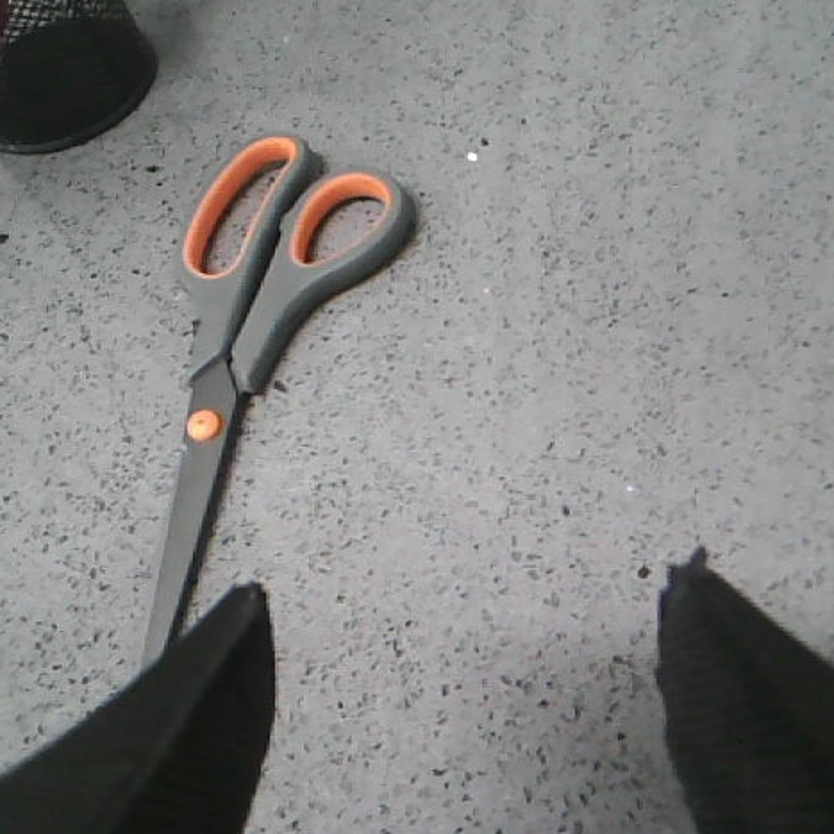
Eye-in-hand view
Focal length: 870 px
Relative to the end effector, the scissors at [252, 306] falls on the left.
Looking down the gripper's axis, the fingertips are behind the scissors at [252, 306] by 18.5 cm.
